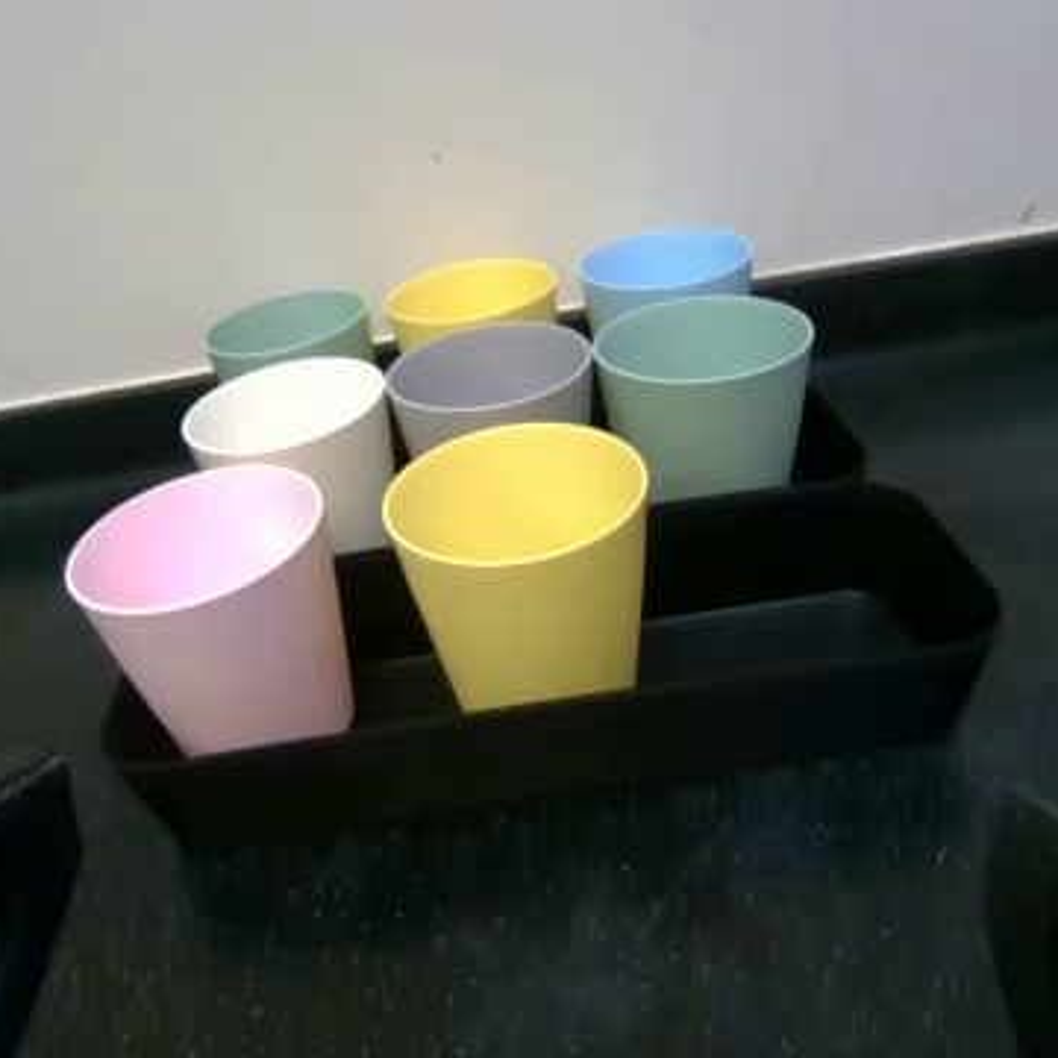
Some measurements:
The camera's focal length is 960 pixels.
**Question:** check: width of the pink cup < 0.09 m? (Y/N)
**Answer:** Y

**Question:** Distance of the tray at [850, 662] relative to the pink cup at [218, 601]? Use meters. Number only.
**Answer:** 0.174

